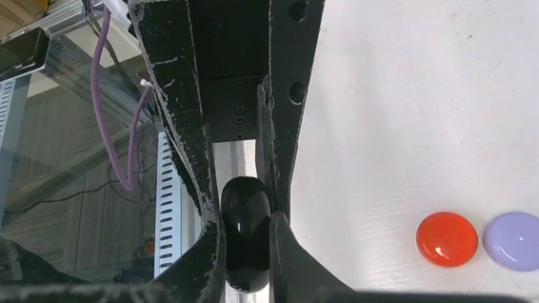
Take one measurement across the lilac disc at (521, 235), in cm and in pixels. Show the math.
Actual span ~ 4.8 cm
Opposite edges: (506, 267), (532, 215)
Span in pixels = sqrt((532 - 506)**2 + (267 - 215)**2) = 58 px
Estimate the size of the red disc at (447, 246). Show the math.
Actual span ~ 4.7 cm
Opposite edges: (447, 212), (447, 266)
Span in pixels = 266 - 212 = 54 px
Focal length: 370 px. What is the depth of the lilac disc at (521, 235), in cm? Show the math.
Distance from the camera = focal length * actual span / span in pixels = 370 * 4.8 / 58 = 30.6 cm
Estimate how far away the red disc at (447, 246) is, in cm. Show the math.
Distance from the camera = focal length * actual span / span in pixels = 370 * 4.7 / 54 = 32.2 cm
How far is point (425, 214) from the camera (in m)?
0.35
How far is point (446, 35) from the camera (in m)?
0.41
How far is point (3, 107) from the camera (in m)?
0.69
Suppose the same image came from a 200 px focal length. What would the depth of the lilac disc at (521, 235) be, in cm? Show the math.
Distance from the camera = focal length * actual span / span in pixels = 200 * 4.8 / 58 = 16.6 cm
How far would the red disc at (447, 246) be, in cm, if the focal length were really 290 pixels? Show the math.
Distance from the camera = focal length * actual span / span in pixels = 290 * 4.7 / 54 = 25.2 cm
